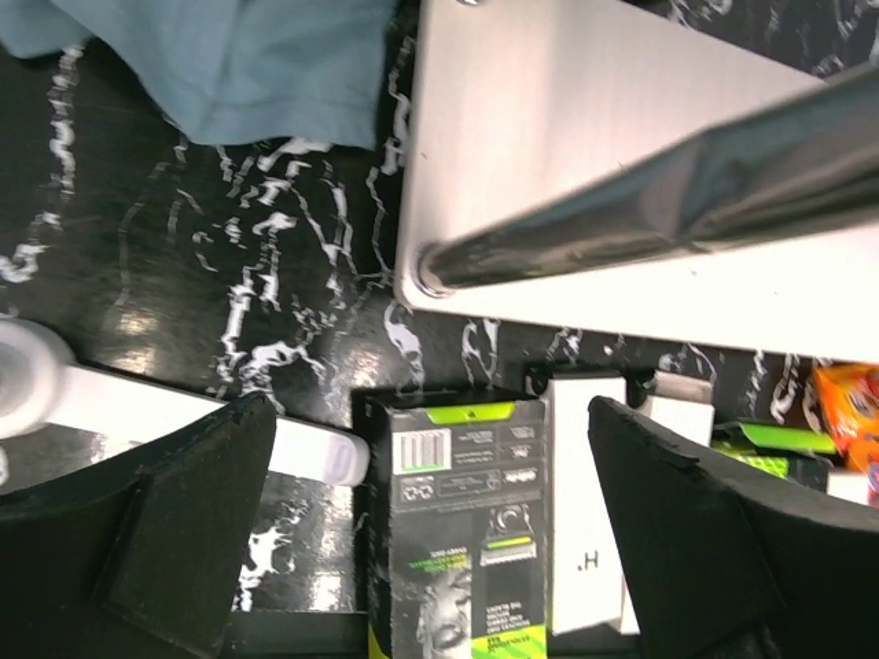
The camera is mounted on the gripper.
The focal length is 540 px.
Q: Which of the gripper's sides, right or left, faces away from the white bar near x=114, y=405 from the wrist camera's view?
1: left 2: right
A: 2: right
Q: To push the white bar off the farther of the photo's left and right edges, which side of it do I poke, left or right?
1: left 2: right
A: 1: left
